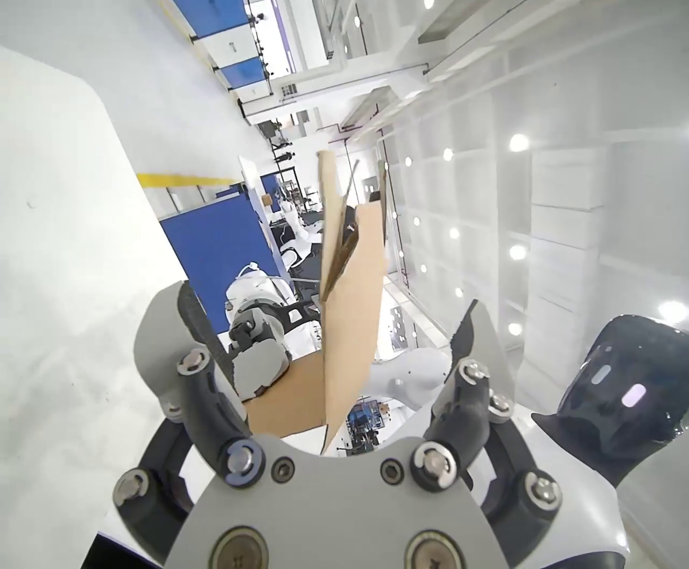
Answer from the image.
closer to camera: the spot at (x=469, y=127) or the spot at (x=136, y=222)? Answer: The spot at (x=136, y=222).
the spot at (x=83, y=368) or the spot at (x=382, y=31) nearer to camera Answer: The spot at (x=83, y=368).
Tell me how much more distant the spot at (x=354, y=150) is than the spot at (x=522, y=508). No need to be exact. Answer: Around 729cm.
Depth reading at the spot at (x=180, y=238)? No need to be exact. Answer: Around 113cm.
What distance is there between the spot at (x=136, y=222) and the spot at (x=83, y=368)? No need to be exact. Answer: Around 32cm.
